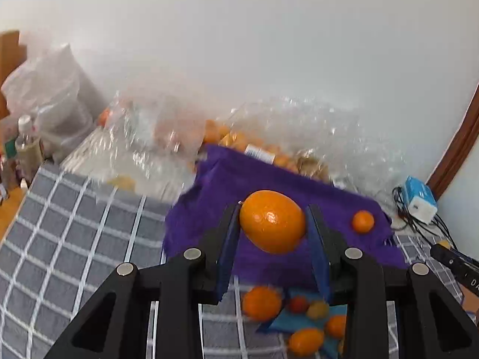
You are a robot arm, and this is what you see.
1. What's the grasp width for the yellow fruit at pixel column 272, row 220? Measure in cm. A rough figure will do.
3
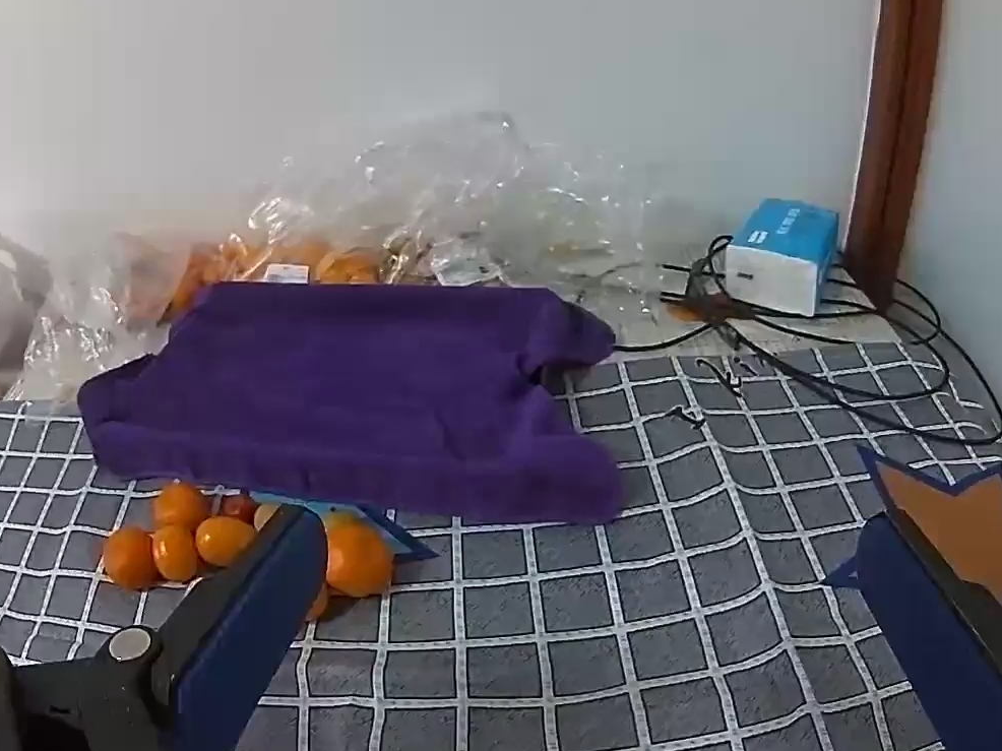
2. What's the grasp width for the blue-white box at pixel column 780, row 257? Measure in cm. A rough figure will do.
9
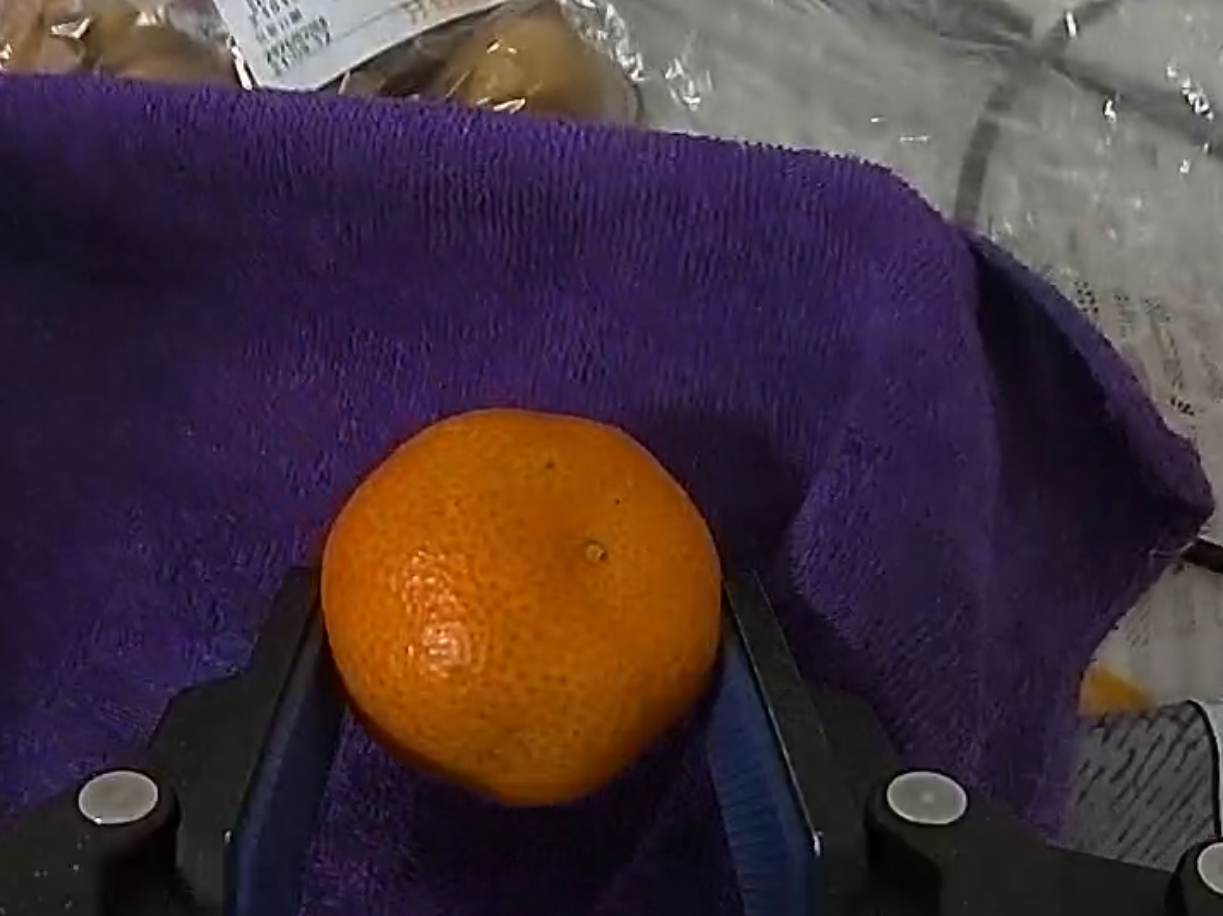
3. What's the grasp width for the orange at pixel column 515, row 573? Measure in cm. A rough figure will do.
4
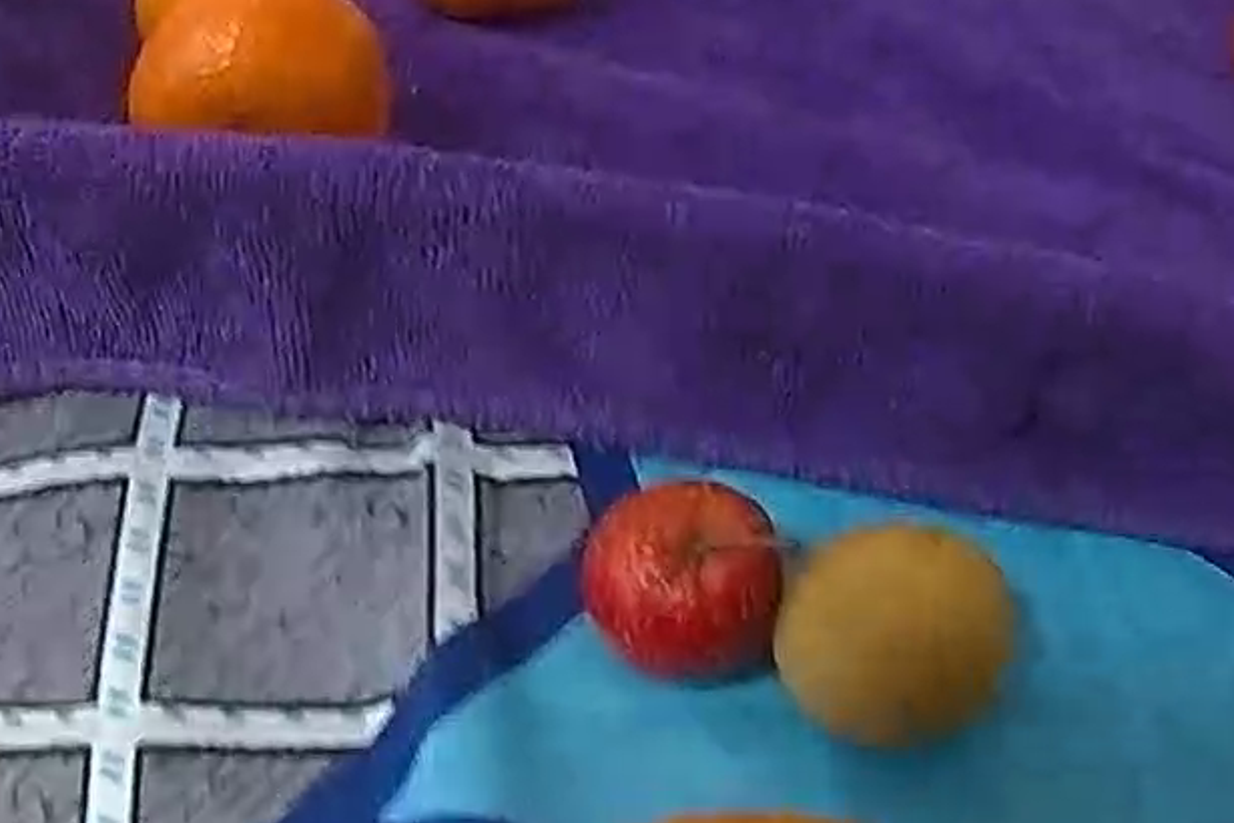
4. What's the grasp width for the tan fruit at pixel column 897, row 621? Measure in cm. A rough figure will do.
3
